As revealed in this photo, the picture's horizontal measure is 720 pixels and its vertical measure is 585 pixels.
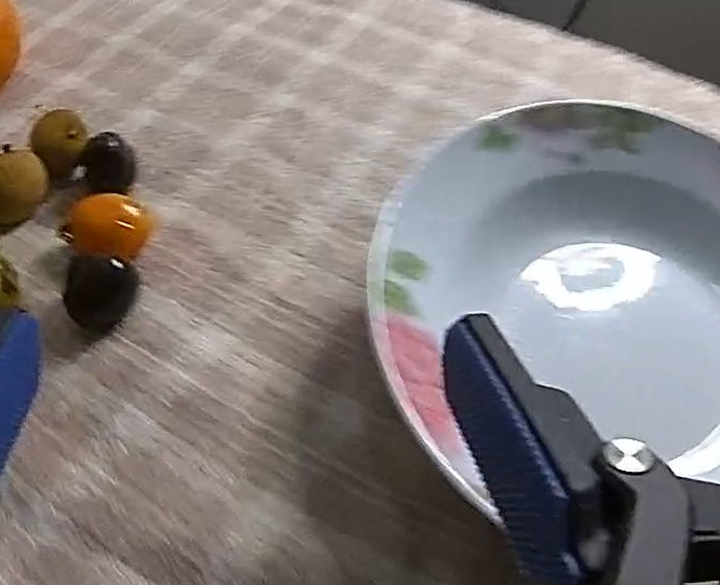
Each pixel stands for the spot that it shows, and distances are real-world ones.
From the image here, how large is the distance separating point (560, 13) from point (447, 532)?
22.26 inches

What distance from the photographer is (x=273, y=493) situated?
0.177m

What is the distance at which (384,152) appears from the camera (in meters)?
0.265

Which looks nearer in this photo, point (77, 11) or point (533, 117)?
point (533, 117)

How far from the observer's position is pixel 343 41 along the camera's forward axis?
12.27 inches

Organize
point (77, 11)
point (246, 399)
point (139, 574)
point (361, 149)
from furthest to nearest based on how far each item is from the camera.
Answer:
point (77, 11)
point (361, 149)
point (246, 399)
point (139, 574)

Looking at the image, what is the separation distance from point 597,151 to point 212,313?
0.496 ft

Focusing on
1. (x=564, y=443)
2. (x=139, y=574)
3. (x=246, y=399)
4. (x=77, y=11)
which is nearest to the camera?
(x=564, y=443)

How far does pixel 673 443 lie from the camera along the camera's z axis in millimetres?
189

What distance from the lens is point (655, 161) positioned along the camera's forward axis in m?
0.236

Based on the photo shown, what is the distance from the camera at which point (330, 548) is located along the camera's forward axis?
0.169 metres

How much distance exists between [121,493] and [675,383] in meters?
0.172

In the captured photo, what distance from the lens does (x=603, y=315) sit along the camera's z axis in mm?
218

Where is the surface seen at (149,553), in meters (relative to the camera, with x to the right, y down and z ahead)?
(-0.052, 0.072, 0.162)

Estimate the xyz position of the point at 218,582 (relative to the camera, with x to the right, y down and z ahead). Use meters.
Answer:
(-0.033, 0.077, 0.160)

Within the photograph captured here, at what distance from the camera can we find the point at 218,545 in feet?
0.544

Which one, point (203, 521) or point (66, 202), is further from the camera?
point (66, 202)

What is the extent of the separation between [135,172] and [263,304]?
80mm

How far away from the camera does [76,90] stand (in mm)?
279

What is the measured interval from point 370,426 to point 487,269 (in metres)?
0.065

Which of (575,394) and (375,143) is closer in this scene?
(575,394)

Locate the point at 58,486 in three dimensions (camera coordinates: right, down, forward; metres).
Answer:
(-0.081, 0.058, 0.169)

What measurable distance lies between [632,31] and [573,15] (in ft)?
0.205
